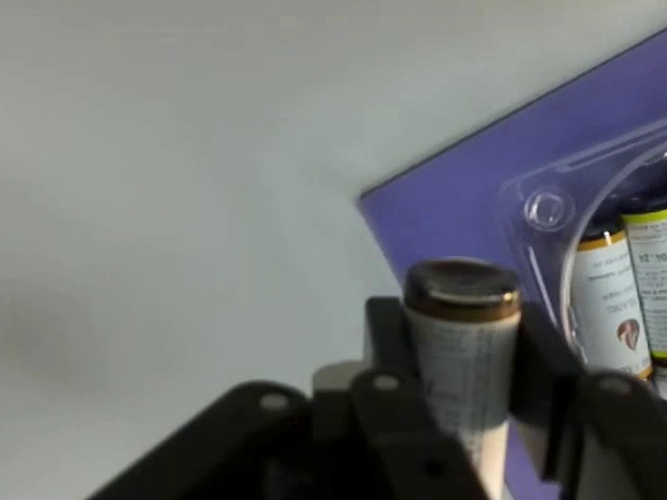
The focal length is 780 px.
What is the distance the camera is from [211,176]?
0.969 ft

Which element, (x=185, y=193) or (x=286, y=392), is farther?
(x=185, y=193)

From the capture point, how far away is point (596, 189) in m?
0.293

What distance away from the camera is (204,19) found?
0.935 ft

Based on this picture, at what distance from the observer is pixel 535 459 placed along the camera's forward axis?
14.6 cm

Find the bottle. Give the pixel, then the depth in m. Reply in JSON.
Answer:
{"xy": [469, 380], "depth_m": 0.155}

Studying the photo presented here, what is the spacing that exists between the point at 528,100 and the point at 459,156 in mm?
33

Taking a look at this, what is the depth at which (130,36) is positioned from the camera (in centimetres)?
28.5

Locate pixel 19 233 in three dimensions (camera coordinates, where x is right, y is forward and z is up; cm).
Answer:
(-12.1, 29.8, 0.6)

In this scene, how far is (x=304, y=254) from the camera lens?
302 millimetres

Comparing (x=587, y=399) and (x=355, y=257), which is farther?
(x=355, y=257)

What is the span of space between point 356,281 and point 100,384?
0.110 metres

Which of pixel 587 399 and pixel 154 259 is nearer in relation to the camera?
pixel 587 399

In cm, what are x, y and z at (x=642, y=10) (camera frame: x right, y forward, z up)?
(11.2, 28.9, 8.8)

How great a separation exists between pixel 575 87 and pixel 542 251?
0.062m

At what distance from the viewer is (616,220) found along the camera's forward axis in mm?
288

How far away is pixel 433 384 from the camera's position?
15.5cm

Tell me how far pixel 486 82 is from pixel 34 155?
17.2 cm
